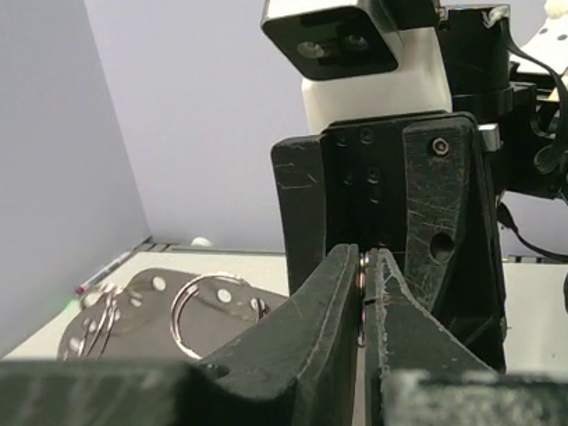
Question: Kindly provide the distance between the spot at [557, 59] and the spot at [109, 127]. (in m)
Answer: Around 0.852 metres.

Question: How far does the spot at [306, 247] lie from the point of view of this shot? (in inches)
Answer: Roughly 8.8 inches.

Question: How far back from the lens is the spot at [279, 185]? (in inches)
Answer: That's 9.0 inches.

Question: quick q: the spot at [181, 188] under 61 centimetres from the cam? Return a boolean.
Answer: False

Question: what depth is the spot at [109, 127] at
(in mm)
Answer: 1068 millimetres.

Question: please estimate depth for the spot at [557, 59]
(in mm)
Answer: Its depth is about 350 millimetres.

